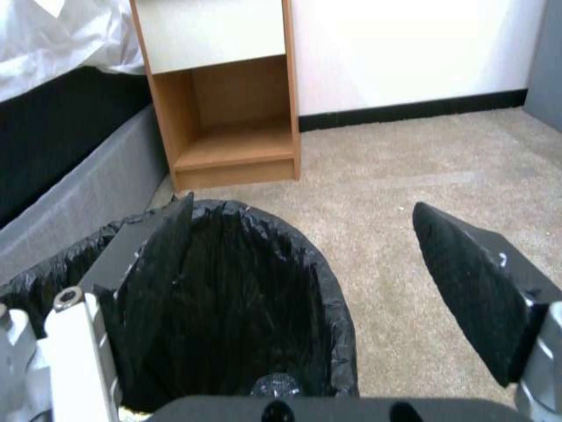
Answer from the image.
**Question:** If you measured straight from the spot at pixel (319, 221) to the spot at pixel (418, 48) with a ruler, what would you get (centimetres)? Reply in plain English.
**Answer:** Straight line: 65.4 cm.

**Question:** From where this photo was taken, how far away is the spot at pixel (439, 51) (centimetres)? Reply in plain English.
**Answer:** Somewhere near 99.2 cm.

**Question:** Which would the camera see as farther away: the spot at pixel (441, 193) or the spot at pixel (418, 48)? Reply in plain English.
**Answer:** That's the spot at pixel (418, 48).

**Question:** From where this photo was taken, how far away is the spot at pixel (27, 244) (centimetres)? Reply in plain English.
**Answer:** Close to 45.9 cm.

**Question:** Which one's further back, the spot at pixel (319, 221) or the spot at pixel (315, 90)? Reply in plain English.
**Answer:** Probably the spot at pixel (315, 90).

